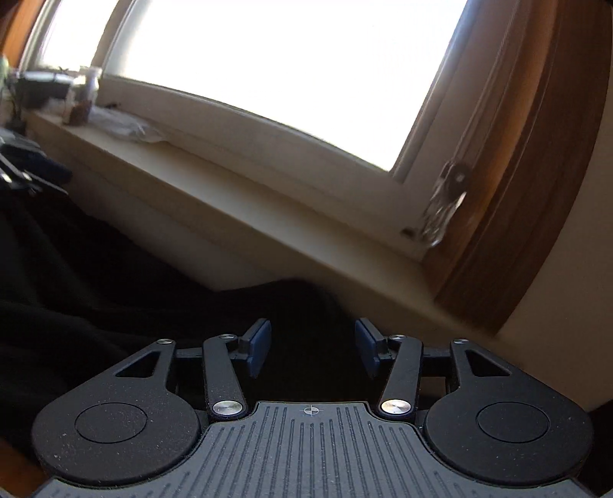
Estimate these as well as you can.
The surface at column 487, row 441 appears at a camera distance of 1.6 in.
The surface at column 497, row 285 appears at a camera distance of 9.7 in.
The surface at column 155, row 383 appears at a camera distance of 2.4 in.
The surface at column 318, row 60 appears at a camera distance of 13.2 in.
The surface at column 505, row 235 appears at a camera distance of 9.3 in.
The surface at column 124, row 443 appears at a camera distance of 1.5 in.
